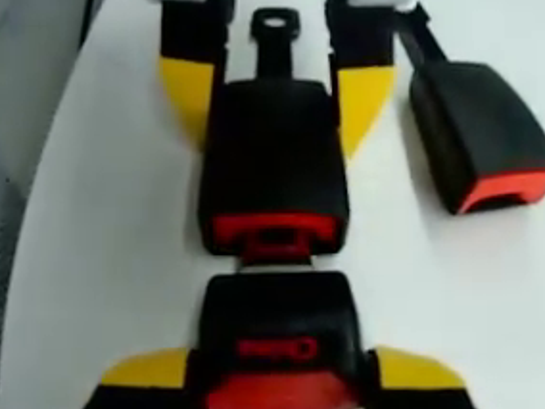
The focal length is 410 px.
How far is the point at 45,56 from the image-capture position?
23.7 centimetres

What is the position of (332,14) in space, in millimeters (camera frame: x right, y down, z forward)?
(20, -63, 123)

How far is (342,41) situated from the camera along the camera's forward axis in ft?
0.420

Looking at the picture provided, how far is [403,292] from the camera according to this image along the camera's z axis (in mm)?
144

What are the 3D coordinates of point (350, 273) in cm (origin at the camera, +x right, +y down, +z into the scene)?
(2.9, 2.6, 14.9)

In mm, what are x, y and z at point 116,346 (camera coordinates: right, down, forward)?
(-57, 53, 136)

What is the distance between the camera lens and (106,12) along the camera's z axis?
236 mm

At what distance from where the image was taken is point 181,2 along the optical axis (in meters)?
0.123

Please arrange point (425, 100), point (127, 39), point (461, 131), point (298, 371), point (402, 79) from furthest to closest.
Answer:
point (127, 39) > point (402, 79) > point (425, 100) > point (461, 131) > point (298, 371)

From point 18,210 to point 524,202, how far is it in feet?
0.848

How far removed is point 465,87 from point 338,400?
0.136 meters

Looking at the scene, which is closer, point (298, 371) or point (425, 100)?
point (298, 371)

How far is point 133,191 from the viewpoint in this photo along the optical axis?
0.550 ft

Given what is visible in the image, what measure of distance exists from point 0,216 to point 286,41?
18.1 cm

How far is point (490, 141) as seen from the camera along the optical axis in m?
0.140

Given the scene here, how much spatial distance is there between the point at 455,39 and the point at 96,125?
214 millimetres

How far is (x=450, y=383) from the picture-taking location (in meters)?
0.084

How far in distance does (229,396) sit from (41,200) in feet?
0.407

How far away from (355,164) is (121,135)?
110mm

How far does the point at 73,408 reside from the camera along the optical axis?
0.403 feet

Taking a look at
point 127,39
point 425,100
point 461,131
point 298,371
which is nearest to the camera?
point 298,371

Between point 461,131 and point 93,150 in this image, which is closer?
point 461,131

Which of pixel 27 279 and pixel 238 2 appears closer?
pixel 27 279
